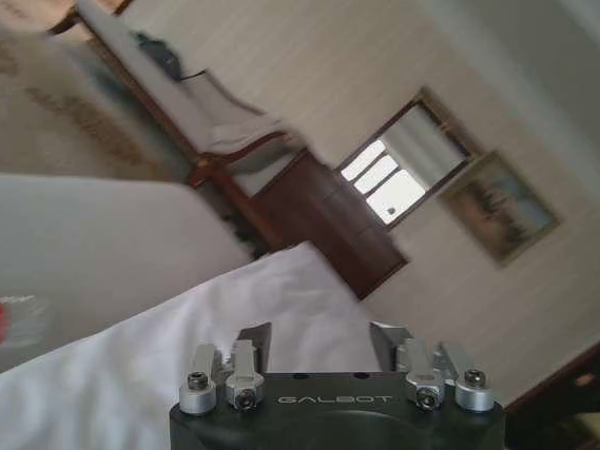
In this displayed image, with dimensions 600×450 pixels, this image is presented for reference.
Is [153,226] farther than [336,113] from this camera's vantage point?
No

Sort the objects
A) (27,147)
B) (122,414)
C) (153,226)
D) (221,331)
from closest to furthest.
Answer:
(122,414), (221,331), (153,226), (27,147)

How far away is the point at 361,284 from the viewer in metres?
3.146

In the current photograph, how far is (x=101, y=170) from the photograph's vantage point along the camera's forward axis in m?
2.181

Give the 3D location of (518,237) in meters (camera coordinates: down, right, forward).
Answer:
(0.105, 1.790, 3.398)

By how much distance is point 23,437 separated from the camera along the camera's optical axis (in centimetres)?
29.7

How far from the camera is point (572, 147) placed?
3.262 meters

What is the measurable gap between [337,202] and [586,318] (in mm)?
2278

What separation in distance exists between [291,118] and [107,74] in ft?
5.131

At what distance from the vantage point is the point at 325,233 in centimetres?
316.4

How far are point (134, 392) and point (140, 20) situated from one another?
405.2 centimetres

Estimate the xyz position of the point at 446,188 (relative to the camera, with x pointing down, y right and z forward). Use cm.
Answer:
(-30.2, 120.8, 344.4)

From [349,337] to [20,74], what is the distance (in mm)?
2232

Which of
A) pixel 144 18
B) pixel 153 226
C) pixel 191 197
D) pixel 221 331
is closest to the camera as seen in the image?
pixel 221 331

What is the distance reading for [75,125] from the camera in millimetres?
2314

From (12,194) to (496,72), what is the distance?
3.503m

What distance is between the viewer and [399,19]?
3438 millimetres

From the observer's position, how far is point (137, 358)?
49.6cm

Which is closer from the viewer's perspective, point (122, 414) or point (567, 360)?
point (122, 414)

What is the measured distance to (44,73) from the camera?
2489mm

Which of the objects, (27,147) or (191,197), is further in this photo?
(27,147)

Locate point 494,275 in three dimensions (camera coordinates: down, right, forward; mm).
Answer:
(424, 1619, 3448)

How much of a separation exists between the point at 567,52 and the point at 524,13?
0.376 m
